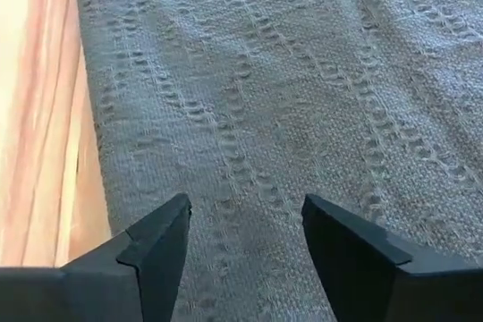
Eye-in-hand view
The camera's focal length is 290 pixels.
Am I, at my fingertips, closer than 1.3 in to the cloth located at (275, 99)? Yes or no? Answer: no
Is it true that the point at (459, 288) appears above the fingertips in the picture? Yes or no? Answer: no
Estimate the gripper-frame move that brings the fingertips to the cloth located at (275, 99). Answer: 0.5 in to the right, 1.3 in up, 2.1 in forward
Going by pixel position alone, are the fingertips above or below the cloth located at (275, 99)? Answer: below
